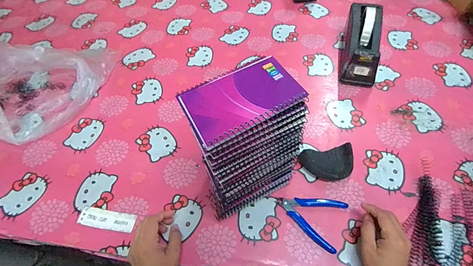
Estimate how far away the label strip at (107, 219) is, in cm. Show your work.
Edges: (79, 214), (134, 224)
True size parallel to the image plane ≈ 10.2 cm
Size in pixels = √((134 - 79)² + (224 - 214)²) = 56 px
Focal length ≈ 260 px
Distance from the camera = focal length × true size / size in pixels = 260 × 10.2 / 56 = 47.4 cm
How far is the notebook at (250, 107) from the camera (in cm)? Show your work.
Edges: (189, 124), (290, 74)
True size parallel to the image plane ≈ 13.4 cm
Size in pixels = √((290 - 189)² + (124 - 74)²) = 113 px
Distance from the camera = focal length × true size / size in pixels = 260 × 13.4 / 113 = 30.8 cm
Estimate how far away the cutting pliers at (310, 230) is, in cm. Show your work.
Edges: (276, 204), (348, 204)
True size parallel to the image plane ≈ 12.8 cm
Size in pixels = 348 - 276 = 72 px
Distance from the camera = focal length × true size / size in pixels = 260 × 12.8 / 72 = 46.2 cm
